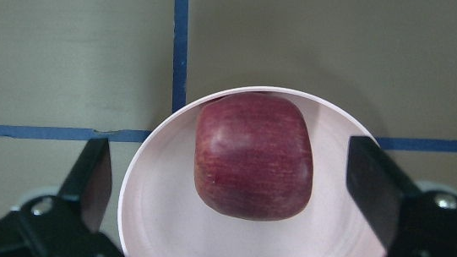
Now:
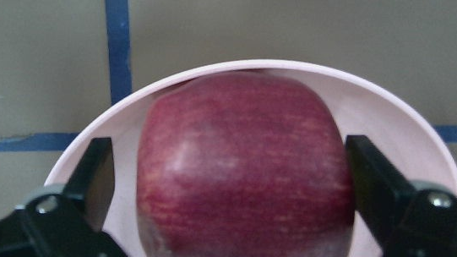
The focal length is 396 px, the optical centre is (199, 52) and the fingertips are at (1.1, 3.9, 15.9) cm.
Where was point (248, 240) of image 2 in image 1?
[254, 175]
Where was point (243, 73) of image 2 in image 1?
[255, 93]
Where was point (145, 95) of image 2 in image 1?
[196, 105]
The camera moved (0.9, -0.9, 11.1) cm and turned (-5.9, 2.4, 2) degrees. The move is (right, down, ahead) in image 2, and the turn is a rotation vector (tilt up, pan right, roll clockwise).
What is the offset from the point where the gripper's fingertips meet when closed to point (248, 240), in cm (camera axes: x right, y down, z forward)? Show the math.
Match in image 1: (254, 175)
Lens distortion: small
Without the rotation = (254, 175) rotated by (5.9, -2.4, -2) degrees = (239, 129)
Shift in y = 129 − 240 = -111 px
Pixels from centre = 129 − 52 = 77 px
Depth = (focal length × move down − pixels from centre × move ahead) ÷ shift = (396 × (-0.9) − 77 × 11.1) ÷ (-111) = (-356.4 − 854.7) ÷ (-111) = -1211.1 ÷ (-111) = 10.9 cm
Right of the camera = (x − centre x) × depth ÷ focal length = (248 − 199) × 10.9 ÷ 396 = 1.3 cm
Down from the camera = (y − centre y) × depth ÷ focal length = (240 − 52) × 10.9 ÷ 396 = 5.2 cm
Offset = (right, down, depth) − fingertips = (1.3, 5.2, 10.9) − (1.1, 3.9, 15.9) = (0.2, 1.3, -5.0) cm
Would the fingertips close on that exact spot? no
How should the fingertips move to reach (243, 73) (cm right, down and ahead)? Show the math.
Match in image 1: (255, 93)
Lens distortion: small
Without the rotation = (255, 93) rotated by (5.9, -2.4, -2) degrees = (239, 50)
Shift in y = 50 − 73 = -23 px
Pixels from centre = 50 − 52 = -2 px
Depth = (focal length × move down − pixels from centre × move ahead) ÷ shift = (396 × (-0.9) − (-2) × 11.1) ÷ (-23) = (-356.4 − (-22.2)) ÷ (-23) = -334.2 ÷ (-23) = 14.5 cm
Right of the camera = (x − centre x) × depth ÷ focal length = (243 − 199) × 14.5 ÷ 396 = 1.6 cm
Down from the camera = (y − centre y) × depth ÷ focal length = (73 − 52) × 14.5 ÷ 396 = 0.8 cm
Offset = (right, down, depth) − fingertips = (1.6, 0.8, 14.5) − (1.1, 3.9, 15.9) = (0.5, -3.1, -1.4) cm
Would the fingertips close on that exact spot? no
